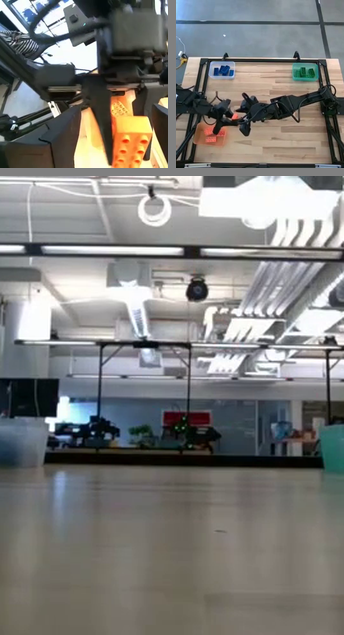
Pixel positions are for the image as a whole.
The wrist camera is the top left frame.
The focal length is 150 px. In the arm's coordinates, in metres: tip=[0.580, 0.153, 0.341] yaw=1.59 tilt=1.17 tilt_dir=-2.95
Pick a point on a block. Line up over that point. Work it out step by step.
Block: at (130, 136)
Spot straight below the gripper: (129, 129)
Error right in the image ≈ 0.000 m
Error up in the image ≈ -0.005 m
Image right, in the arm's axes = (cos(yaw), sin(yaw)) = (cos(1.59), sin(1.59)) = (-0.019, 1.000)
Image up, in the arm's axes = (-sin(yaw), cos(yaw)) = (-1.000, -0.019)
Move = error right * image right + error up * image up = 0.000 * (-0.019, 1.000) + (-0.005) * (-1.000, -0.019) = (0.005, 0.000) m
New position = tip + move = (0.580, 0.153) + (0.005, 0.000) = (0.585, 0.153) m
Distance to move = sqrt(0.005^2 + 0.000^2) = 0.005 m
Lined up before the move (within 0.02 m)? 0.005 < 0.02, so yes
